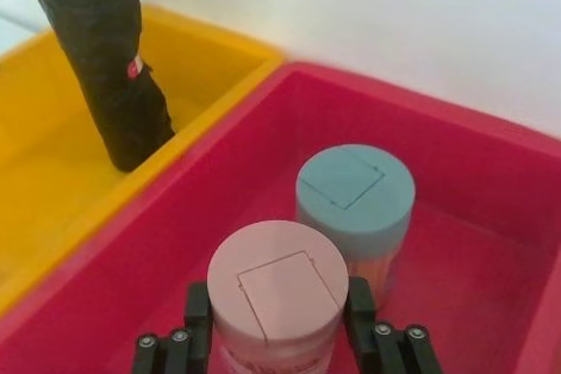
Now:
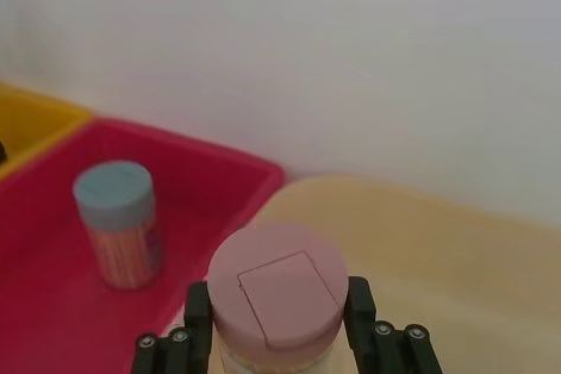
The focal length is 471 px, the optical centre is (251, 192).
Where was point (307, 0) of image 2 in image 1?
out of view
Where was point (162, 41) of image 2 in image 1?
out of view
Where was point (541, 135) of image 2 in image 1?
out of view
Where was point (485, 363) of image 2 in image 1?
out of view
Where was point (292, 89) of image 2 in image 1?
out of view
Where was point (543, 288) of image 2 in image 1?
out of view
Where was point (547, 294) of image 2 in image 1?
out of view
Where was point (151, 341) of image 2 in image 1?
on the gripper
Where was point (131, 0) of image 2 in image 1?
out of view
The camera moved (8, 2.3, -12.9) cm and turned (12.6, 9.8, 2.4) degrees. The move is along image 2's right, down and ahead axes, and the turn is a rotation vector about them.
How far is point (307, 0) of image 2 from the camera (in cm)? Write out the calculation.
Same point in image 1: out of view, so can't triangulate
Depth ≈ 27.1 cm
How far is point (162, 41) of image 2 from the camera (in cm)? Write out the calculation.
Same point in image 1: out of view, so can't triangulate
Depth ≈ 35.2 cm
